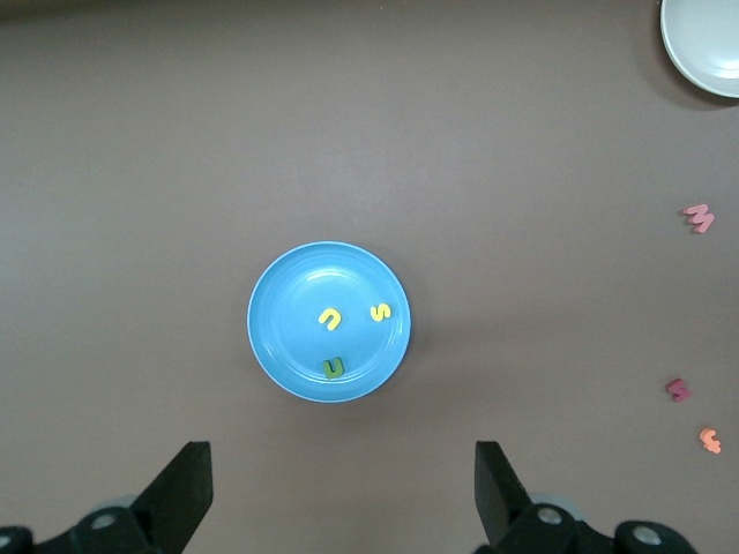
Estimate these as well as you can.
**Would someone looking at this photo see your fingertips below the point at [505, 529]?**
no

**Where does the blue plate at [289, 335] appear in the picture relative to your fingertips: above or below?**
above

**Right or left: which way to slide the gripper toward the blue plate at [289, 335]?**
left

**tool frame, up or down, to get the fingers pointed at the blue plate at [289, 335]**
down

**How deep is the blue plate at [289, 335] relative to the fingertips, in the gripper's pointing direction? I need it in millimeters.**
around 392 mm

